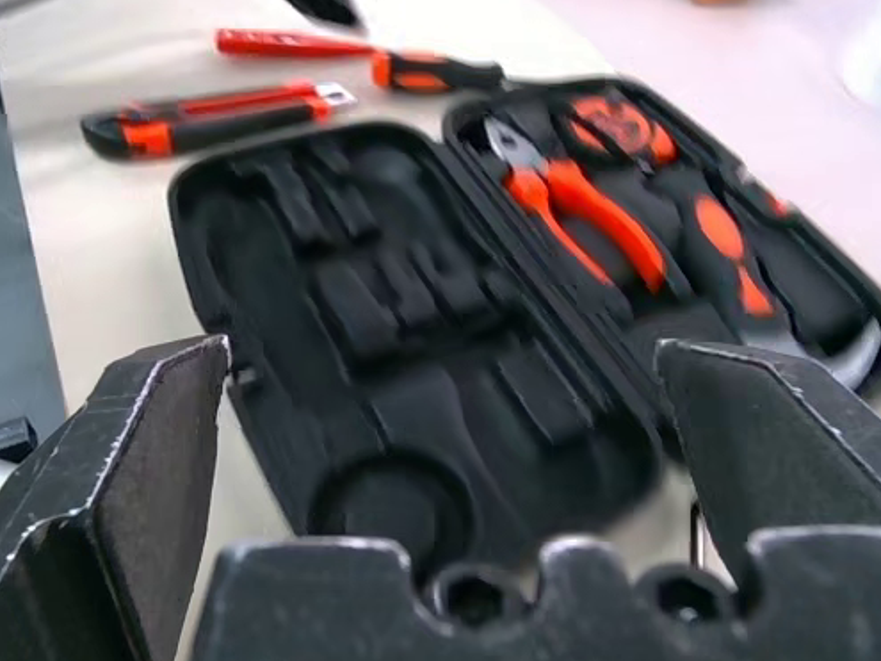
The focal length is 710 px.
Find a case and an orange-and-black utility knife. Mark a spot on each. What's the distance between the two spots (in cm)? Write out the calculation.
Case: at (447, 394), depth ≈ 27.4 cm
Orange-and-black utility knife: at (153, 129), depth ≈ 38.3 cm
Gap across the image ≈ 20.3 cm
Depth gap = 38.3 - 27.4 = 10.9 cm
Straight-line distance = sqrt(gap across the image^2 + depth gap^2) = sqrt(20.3^2 + 10.9^2) = 23.0 cm
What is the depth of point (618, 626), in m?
0.046
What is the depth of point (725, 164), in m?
0.367
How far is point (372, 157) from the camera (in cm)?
37.2
